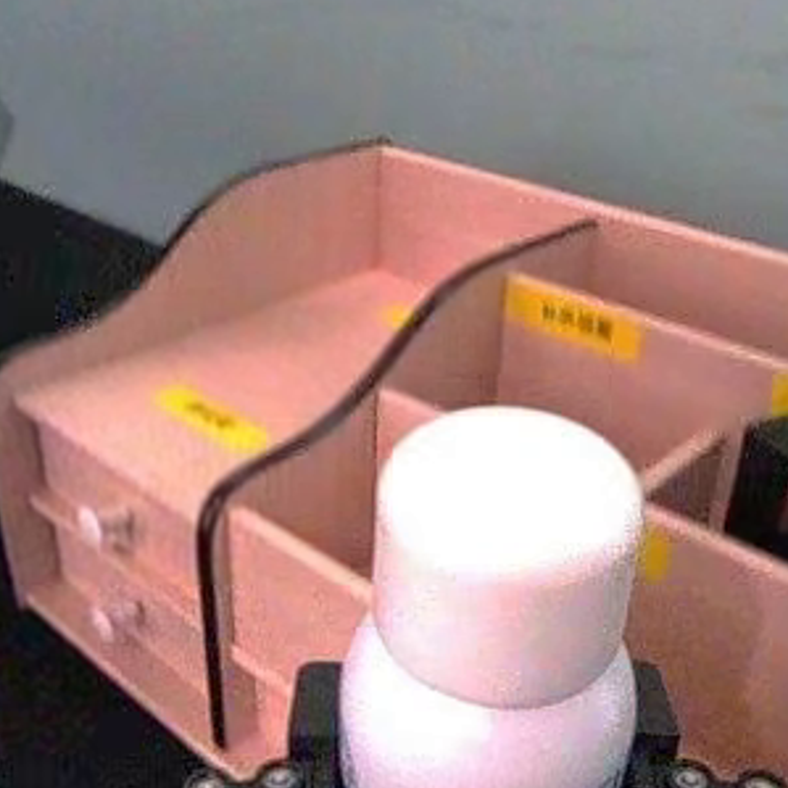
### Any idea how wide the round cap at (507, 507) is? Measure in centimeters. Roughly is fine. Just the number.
3

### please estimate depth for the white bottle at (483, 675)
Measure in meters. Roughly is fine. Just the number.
0.12

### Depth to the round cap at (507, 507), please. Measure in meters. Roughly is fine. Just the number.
0.12

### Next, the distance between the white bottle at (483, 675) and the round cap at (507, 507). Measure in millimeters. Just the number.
21

